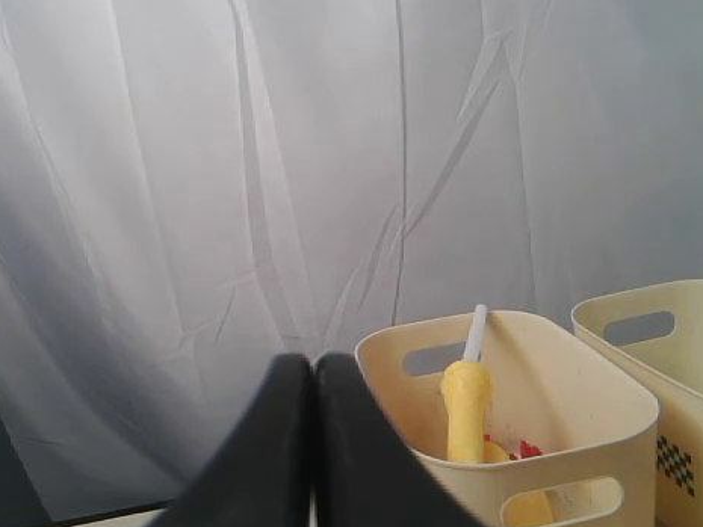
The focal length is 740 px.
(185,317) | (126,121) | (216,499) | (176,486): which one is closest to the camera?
(216,499)

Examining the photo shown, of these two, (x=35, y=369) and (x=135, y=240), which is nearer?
(x=135, y=240)

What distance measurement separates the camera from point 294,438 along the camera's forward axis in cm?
9.1

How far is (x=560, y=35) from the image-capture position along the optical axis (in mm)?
803

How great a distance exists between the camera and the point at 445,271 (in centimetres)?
86.0

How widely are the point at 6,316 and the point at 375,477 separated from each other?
2.983 ft

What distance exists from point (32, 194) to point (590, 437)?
60.3cm

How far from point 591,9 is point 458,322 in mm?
372

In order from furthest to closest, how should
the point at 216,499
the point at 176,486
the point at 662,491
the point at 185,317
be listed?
the point at 176,486 → the point at 185,317 → the point at 662,491 → the point at 216,499

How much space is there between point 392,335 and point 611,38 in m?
0.410

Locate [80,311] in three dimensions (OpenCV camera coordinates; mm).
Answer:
(-314, 56, 855)

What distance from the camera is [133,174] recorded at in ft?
2.572

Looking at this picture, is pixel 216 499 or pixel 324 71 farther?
pixel 324 71

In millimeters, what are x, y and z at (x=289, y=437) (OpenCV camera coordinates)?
(-7, 21, 91)

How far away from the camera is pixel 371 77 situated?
0.784m

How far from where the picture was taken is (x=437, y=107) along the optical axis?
0.803 meters

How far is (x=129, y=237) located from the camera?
80.9 cm

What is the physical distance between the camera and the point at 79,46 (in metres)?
0.740

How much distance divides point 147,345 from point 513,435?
415mm

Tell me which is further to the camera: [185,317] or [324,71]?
[185,317]

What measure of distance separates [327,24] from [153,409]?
1.659ft

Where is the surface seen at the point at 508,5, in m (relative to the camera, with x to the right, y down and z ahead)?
(0.166, -0.274, 0.785)

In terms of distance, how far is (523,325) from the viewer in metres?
0.703
